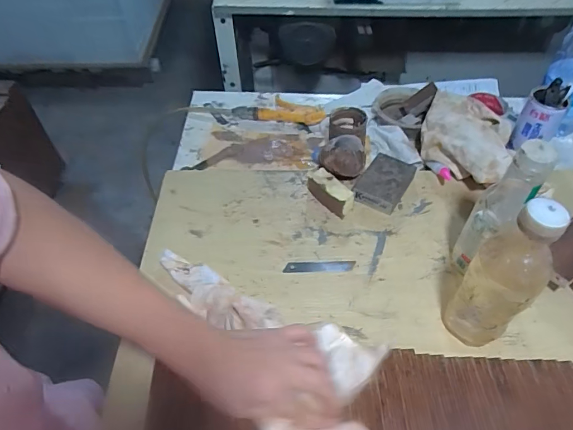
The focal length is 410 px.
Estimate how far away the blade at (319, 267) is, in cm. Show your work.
Endpoints: (283, 267), (354, 266)
Actual size ≈ 9.9 cm
Size in the image = √((354 - 283)² + (267 - 266)²) = 71 px
Distance = focal length · actual size / size in the image = 410 · 9.9 / 71 = 57.2 cm
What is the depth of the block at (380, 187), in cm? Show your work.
Endpoints: (395, 158), (370, 206)
Actual size ≈ 8.7 cm
Size in the image = √((395 - 370)² + (206 - 158)²) = 54 px
Distance = focal length · actual size / size in the image = 410 · 8.7 / 54 = 66.1 cm
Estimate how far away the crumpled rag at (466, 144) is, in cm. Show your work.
Endpoints: (424, 120), (511, 160)
Actual size ≈ 16.3 cm
Size in the image = √((511 - 424)² + (160 - 120)²) = 96 px
Distance = focal length · actual size / size in the image = 410 · 16.3 / 96 = 69.6 cm
